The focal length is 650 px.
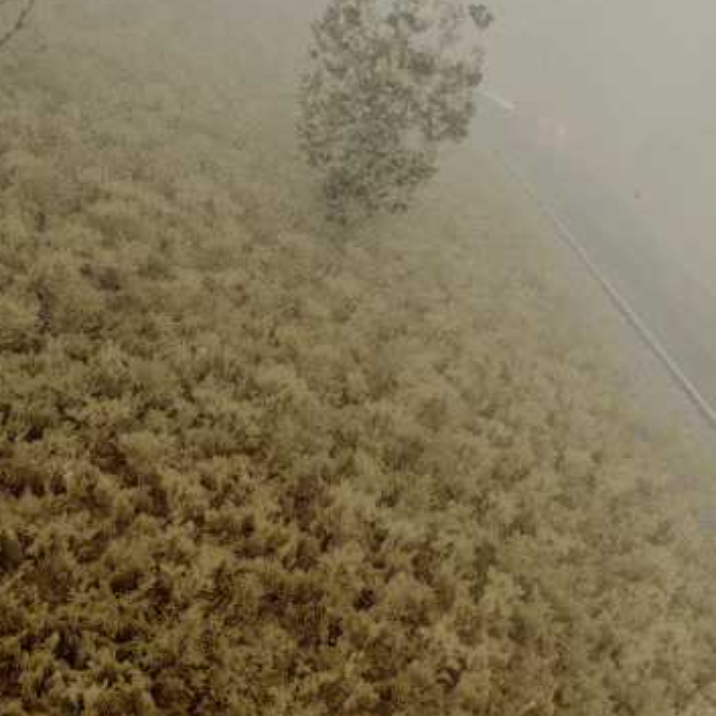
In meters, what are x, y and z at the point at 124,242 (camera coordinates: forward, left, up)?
(10.02, 3.16, 1.58)

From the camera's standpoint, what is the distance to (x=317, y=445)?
26.6ft

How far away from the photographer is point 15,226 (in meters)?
9.27

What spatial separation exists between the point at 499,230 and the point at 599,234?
6.59m

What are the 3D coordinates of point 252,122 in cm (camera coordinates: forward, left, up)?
(1742, 245, 578)

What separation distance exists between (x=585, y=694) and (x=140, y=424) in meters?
5.61

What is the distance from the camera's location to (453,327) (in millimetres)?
11851

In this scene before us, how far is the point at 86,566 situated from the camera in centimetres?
588

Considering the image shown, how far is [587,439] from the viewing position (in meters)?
10.6

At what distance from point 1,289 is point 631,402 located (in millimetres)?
9957

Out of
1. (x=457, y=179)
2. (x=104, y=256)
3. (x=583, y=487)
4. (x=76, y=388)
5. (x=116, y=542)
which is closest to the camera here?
(x=116, y=542)

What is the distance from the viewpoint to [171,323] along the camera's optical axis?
9.13 meters

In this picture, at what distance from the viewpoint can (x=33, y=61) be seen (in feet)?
48.4

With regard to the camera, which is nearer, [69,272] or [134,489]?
[134,489]

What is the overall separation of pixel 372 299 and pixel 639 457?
558 centimetres

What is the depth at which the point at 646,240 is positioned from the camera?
25.8 m

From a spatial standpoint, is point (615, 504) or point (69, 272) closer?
point (69, 272)

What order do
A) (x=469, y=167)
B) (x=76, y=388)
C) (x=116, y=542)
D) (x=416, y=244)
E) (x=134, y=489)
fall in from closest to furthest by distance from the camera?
(x=116, y=542), (x=134, y=489), (x=76, y=388), (x=416, y=244), (x=469, y=167)

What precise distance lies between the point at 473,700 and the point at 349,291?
7.00 m

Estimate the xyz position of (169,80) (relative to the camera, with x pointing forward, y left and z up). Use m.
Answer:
(17.57, 4.40, 6.71)

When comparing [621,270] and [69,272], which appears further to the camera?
[621,270]

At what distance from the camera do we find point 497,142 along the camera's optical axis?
1185 inches

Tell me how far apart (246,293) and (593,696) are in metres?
7.12
